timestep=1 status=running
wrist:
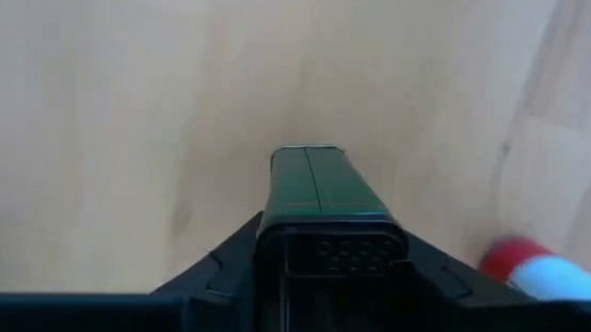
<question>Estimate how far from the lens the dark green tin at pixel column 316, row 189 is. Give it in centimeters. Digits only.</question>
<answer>9.3</answer>
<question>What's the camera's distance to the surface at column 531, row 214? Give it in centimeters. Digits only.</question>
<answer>16.9</answer>
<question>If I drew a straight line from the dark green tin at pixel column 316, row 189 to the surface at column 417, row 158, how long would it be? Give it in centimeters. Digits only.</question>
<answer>8.5</answer>
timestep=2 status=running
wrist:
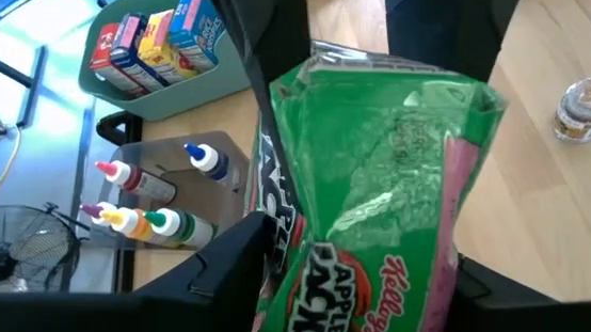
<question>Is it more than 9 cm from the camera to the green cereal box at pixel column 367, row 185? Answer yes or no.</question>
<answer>no</answer>
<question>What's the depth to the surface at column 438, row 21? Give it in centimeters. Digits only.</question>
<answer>7.9</answer>
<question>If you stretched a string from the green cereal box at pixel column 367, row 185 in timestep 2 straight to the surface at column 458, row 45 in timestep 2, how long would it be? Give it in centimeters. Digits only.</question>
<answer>4.0</answer>
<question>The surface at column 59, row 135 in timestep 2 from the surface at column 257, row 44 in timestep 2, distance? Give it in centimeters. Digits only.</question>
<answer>256.7</answer>
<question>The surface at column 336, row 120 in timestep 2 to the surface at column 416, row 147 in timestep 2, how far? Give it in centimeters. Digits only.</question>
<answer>1.4</answer>
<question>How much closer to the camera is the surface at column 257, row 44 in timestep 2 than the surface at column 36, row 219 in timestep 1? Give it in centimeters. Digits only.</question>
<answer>9.0</answer>
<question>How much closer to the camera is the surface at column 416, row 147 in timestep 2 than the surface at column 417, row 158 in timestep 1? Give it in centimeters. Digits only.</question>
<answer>10.3</answer>
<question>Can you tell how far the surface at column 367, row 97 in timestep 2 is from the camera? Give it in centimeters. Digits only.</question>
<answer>5.8</answer>
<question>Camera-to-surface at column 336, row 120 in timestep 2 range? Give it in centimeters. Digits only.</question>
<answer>5.9</answer>
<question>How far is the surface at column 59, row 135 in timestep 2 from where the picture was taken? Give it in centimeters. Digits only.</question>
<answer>214.1</answer>
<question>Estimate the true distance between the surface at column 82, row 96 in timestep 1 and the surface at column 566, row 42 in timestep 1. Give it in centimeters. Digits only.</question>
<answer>21.1</answer>
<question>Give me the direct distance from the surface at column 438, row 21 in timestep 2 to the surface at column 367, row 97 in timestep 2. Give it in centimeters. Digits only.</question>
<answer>3.6</answer>
